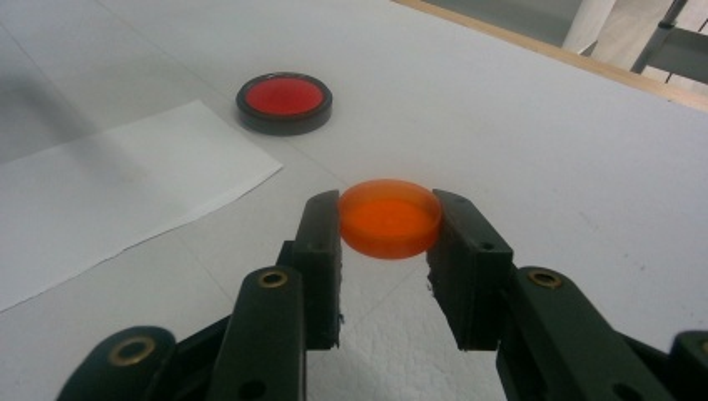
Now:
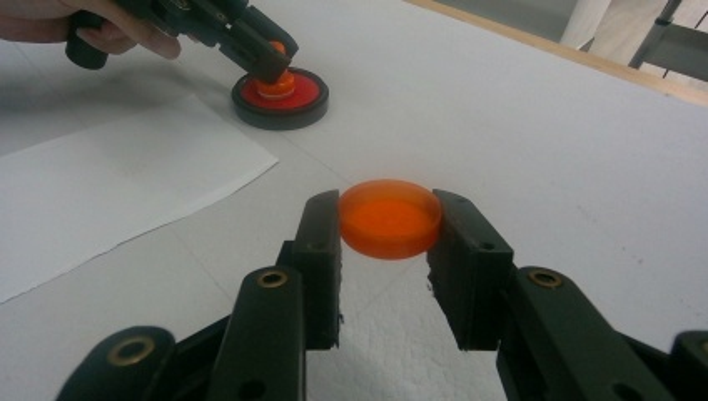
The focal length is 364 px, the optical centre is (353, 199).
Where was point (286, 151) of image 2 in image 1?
[290, 156]
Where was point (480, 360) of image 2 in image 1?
[482, 365]
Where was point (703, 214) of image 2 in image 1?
[706, 221]
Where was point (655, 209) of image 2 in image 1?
[657, 215]
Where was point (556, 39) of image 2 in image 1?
[559, 43]
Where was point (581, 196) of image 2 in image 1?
[584, 202]
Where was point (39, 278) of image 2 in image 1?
[47, 282]
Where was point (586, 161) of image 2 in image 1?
[589, 167]
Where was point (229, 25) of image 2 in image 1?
moved
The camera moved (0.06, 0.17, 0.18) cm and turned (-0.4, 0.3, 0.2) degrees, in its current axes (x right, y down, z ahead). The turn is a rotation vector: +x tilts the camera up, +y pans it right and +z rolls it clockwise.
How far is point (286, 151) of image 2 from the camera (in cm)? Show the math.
In image 1: (290, 156)
Lens distortion: small
Corrected for the turn = (290, 156) rotated by (0.4, -0.3, -0.2) degrees = (288, 154)
Parallax in y = 154 - 151 = 3 px, too small to triangulate
Estimated depth ≈ 23.1 cm
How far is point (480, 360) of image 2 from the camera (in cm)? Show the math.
In image 1: (482, 365)
Lens distortion: small
Corrected for the turn = (482, 365) rotated by (0.4, -0.3, -0.2) degrees = (480, 361)
Parallax in y = 361 - 360 = 1 px, too small to triangulate
Estimated depth ≈ 14.5 cm
